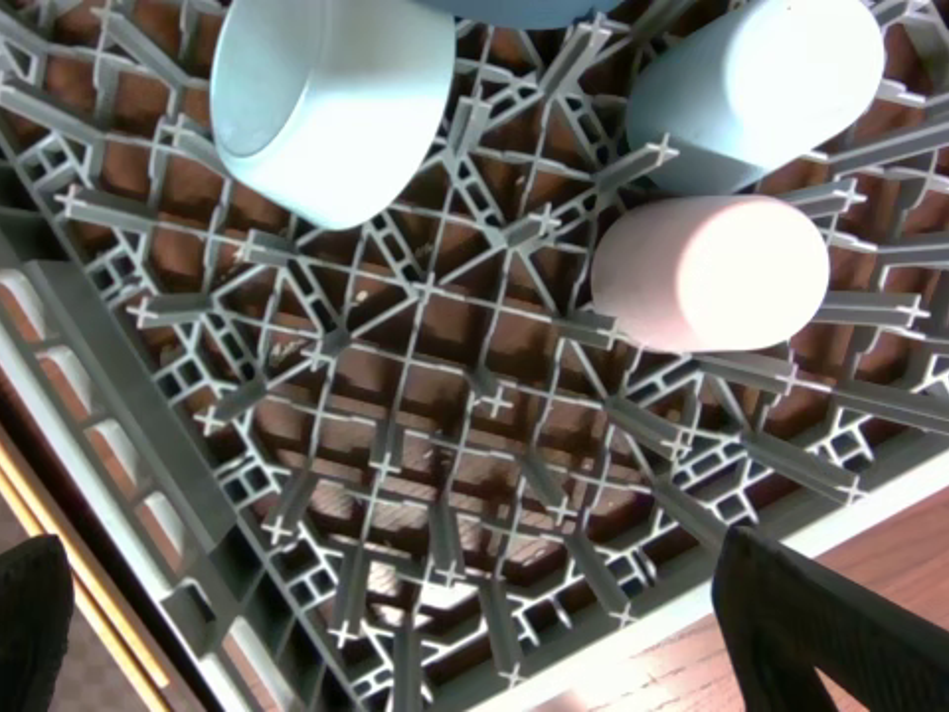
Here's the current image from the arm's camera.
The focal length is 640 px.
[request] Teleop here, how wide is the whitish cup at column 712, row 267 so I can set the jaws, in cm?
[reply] 6.0
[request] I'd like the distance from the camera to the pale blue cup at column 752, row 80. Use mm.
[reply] 234
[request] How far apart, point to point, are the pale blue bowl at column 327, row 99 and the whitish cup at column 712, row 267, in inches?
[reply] 6.1
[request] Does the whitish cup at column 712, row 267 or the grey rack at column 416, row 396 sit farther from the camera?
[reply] grey rack
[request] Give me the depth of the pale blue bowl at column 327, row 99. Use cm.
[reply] 22.8
